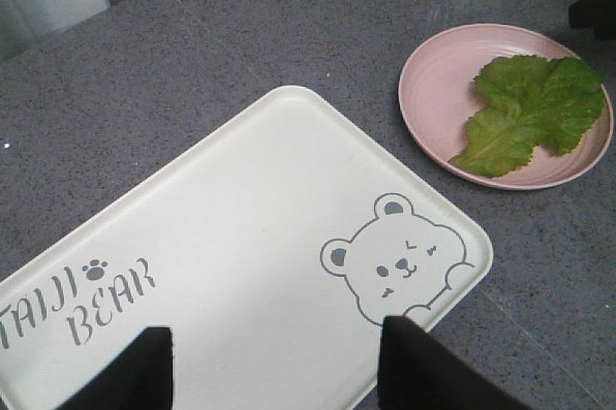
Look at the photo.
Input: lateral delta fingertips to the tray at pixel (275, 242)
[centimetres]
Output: Best guess: 0.9 cm to the right.
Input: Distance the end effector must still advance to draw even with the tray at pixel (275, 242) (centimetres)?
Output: About 30.3 cm along the axis.
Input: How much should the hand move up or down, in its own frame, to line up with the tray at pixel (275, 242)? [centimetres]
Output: Move the gripper 10.2 cm down.
